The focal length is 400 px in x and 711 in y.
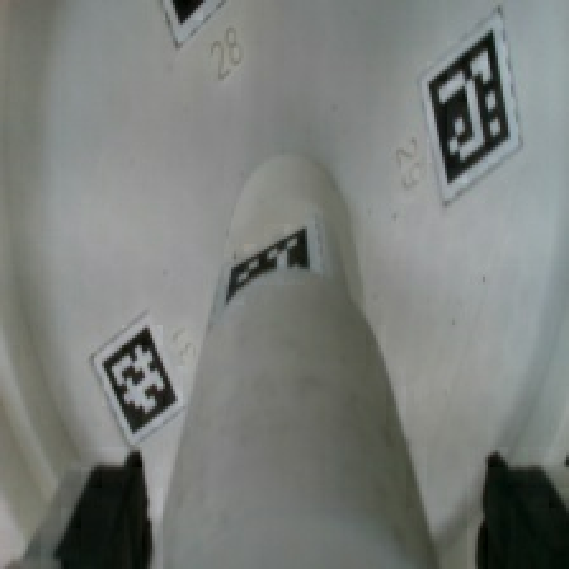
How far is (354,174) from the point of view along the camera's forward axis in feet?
0.413

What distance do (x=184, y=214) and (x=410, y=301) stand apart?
0.077m

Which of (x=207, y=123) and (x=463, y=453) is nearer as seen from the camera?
(x=207, y=123)

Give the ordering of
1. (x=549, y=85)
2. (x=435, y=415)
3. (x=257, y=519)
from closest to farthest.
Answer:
(x=257, y=519) < (x=549, y=85) < (x=435, y=415)

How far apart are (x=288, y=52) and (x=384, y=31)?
0.092ft

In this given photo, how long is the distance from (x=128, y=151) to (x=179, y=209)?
1.8cm

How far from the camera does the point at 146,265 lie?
5.30 inches

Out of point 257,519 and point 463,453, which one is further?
point 463,453

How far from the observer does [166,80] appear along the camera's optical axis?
12.0 centimetres

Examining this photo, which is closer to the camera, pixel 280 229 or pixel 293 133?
pixel 280 229

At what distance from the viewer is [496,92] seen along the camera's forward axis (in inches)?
4.70

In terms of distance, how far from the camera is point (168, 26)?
0.384 ft

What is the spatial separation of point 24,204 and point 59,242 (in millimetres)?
12

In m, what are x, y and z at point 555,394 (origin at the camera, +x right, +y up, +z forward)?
(0.091, -0.022, 0.137)

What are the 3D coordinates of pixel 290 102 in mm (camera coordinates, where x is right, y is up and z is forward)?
(1, 30, 121)

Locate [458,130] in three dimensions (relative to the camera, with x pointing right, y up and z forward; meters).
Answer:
(0.051, 0.025, 0.122)

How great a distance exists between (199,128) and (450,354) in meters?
0.094

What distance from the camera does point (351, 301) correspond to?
0.074m

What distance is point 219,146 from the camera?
0.125 metres

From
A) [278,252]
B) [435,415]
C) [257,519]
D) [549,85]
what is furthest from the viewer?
[435,415]

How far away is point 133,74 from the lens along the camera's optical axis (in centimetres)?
12.0

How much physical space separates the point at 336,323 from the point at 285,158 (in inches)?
2.52

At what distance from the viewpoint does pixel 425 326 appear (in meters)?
0.137
